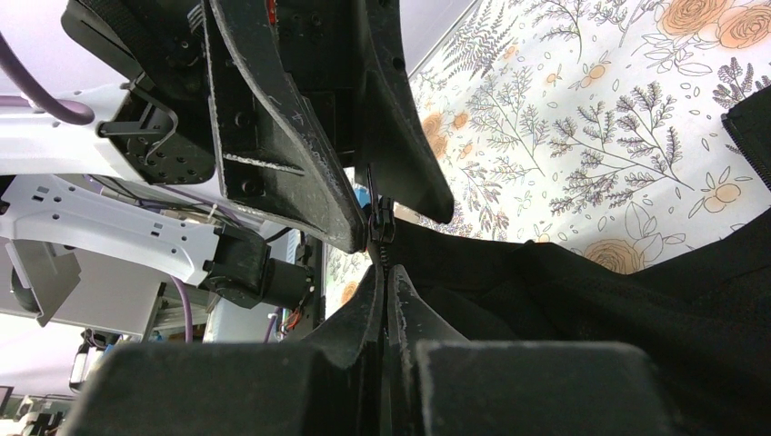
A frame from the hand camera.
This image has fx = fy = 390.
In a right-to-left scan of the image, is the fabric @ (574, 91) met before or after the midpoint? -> before
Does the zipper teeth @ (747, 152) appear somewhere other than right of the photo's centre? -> no
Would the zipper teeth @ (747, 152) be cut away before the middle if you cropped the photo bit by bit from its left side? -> no
